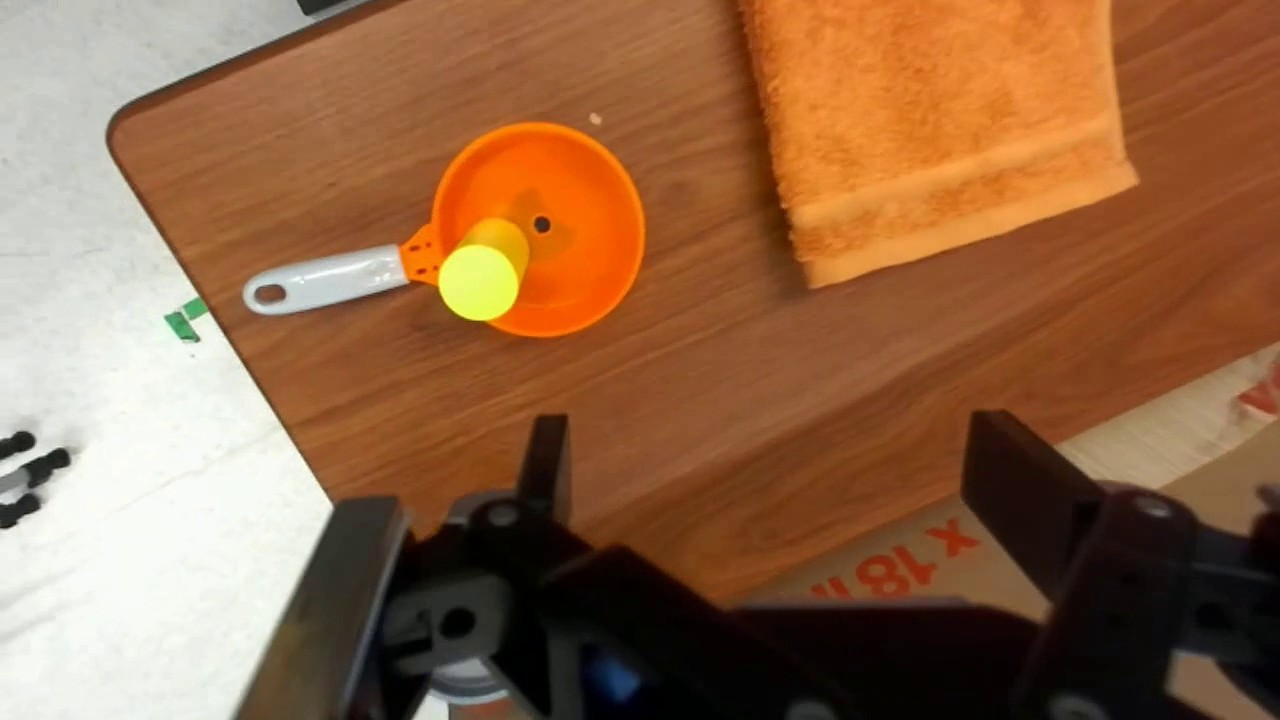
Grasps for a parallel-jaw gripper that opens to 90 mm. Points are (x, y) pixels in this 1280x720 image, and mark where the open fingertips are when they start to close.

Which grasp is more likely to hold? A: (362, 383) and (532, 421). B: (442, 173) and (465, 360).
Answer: B

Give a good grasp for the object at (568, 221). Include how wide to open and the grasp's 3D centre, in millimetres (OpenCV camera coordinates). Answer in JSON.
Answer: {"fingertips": [[439, 303], [655, 273]], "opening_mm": 90, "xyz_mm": [-39, -31, 306]}

